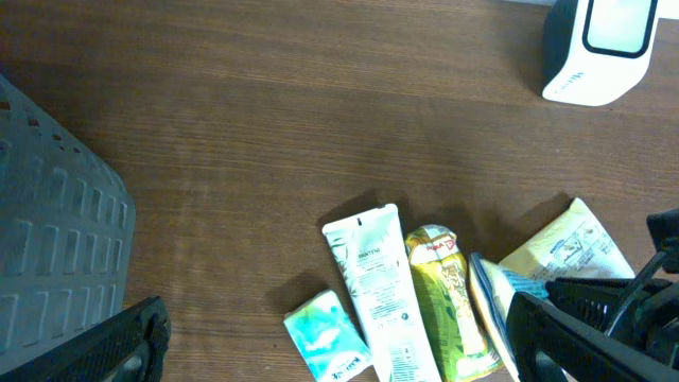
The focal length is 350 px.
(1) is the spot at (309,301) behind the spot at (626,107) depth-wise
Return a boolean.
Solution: false
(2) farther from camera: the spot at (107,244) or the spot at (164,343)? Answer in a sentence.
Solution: Measured from the camera, the farther of the spot at (107,244) and the spot at (164,343) is the spot at (107,244).
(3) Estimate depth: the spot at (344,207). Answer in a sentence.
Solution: Seen from the camera, the spot at (344,207) lies at a depth of 364 mm.
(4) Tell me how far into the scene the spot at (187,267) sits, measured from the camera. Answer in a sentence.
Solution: Judging by eye, the spot at (187,267) is 335 mm from the camera.
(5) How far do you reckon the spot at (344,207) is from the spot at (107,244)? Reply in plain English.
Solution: Straight-line distance, the spot at (344,207) to the spot at (107,244): 214 mm.
